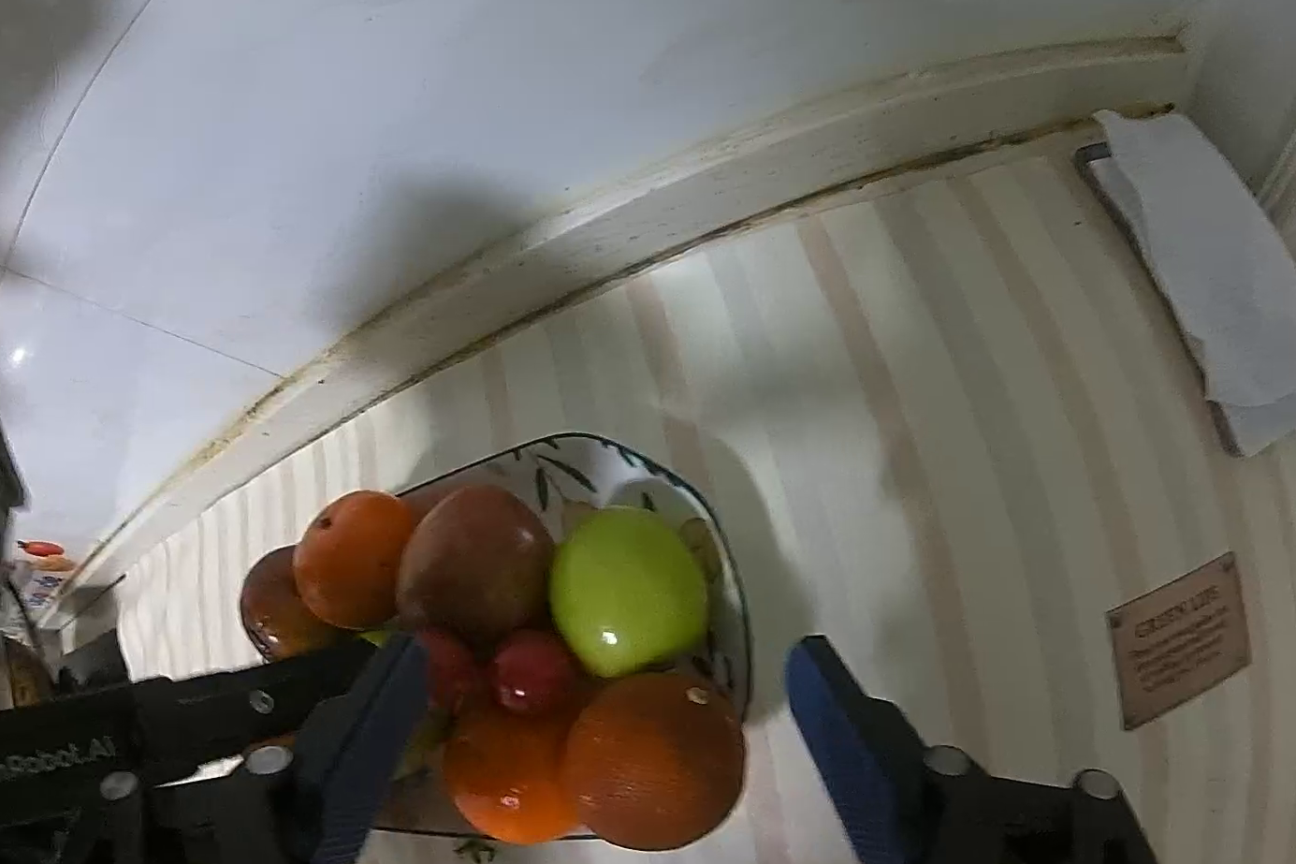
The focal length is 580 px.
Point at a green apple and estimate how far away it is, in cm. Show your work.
Pixel: (627, 582)
Edge pixels: (552, 616), (695, 559)
Size in pixels = sqrt((695 - 552)**2 + (616 - 559)**2) = 154 px
Real size ~ 4.8 cm
Distance = focal length * real size / size in pixels = 580 * 4.8 / 154 = 18.1 cm
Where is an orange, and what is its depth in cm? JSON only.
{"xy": [653, 760], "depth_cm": 13.6}
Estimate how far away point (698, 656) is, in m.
0.189
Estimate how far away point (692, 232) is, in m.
0.237
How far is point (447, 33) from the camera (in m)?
0.133
